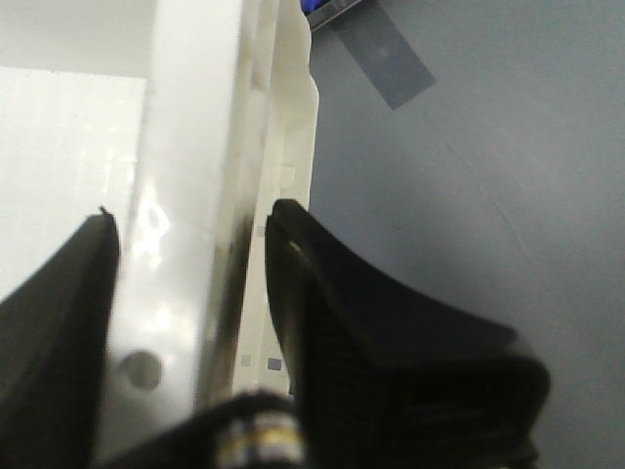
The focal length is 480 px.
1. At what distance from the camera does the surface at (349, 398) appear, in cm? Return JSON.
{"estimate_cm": 6.8}
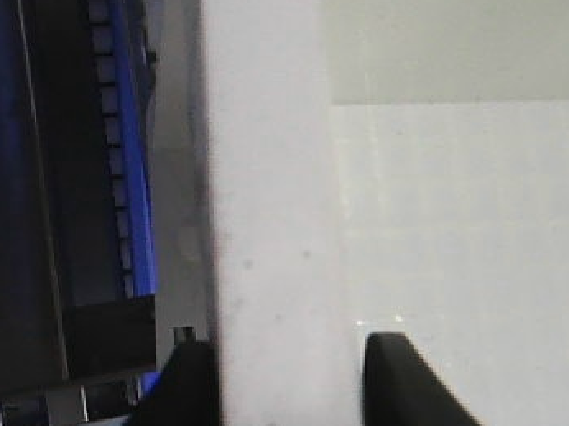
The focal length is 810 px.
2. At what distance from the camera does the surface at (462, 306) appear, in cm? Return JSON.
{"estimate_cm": 31.8}
